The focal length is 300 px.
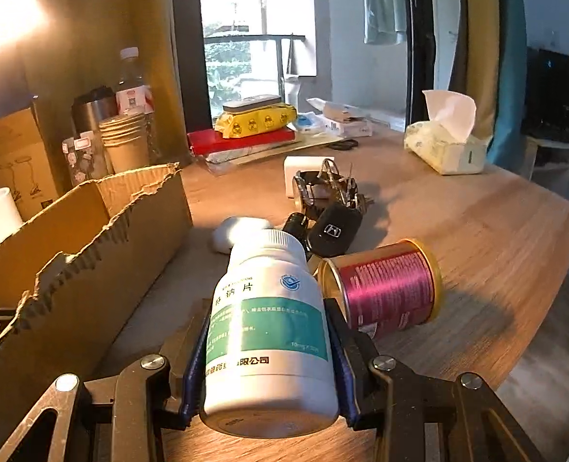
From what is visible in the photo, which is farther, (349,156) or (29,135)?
(349,156)

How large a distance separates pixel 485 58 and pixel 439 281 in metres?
1.019

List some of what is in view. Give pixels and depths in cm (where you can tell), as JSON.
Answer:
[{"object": "car key", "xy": [333, 230], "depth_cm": 24.8}, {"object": "box", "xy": [77, 279], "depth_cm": 13.2}, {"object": "white case", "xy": [235, 232]}, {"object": "red can", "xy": [388, 293], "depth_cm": 14.7}]

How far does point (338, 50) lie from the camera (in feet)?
6.722

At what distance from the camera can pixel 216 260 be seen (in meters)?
0.256

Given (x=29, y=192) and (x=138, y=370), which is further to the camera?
(x=29, y=192)

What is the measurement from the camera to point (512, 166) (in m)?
0.810

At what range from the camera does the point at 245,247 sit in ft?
0.386

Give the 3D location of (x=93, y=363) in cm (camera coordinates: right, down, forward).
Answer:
(-11.6, 8.3, 14.4)

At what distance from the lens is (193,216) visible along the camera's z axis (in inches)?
12.88

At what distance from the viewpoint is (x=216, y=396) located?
6.9 cm

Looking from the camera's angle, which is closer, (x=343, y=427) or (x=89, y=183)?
(x=343, y=427)

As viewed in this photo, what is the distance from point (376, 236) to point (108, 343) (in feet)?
0.789

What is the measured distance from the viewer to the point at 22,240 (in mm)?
187

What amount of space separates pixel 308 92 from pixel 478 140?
2016 mm

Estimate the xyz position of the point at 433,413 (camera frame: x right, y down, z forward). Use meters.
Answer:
(0.041, 0.049, 0.062)

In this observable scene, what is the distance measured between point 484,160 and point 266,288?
445 mm

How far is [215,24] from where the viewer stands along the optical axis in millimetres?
2084
